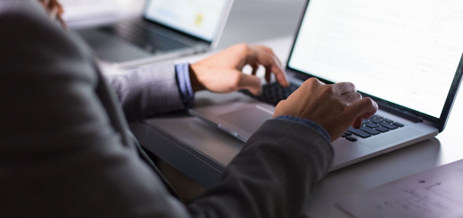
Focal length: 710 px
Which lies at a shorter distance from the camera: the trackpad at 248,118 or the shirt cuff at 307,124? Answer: shirt cuff
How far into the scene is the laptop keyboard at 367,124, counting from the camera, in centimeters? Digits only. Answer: 101.3
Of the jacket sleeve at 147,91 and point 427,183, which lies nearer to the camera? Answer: point 427,183
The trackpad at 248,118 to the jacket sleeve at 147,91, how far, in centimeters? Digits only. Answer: 16.3
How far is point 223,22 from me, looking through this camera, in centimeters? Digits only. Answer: 141.6
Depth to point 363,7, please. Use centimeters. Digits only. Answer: 109.6
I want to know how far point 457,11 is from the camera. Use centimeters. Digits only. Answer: 98.7
